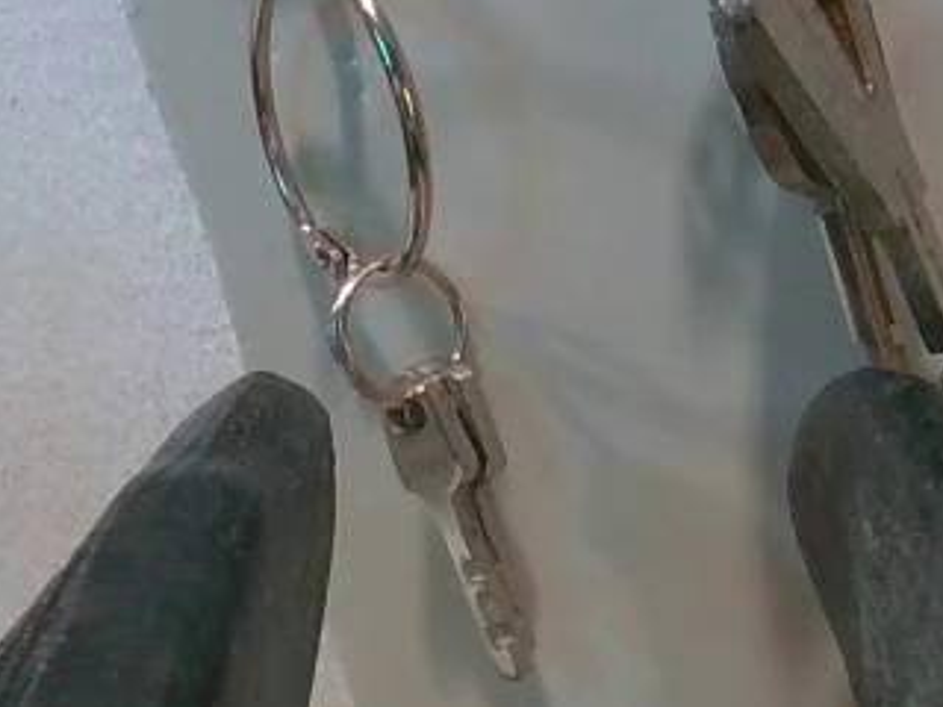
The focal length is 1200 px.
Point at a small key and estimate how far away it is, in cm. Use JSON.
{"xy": [440, 428], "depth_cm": 14.0}
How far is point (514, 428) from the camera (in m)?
0.140
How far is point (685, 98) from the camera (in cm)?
11.1
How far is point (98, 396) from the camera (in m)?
0.210
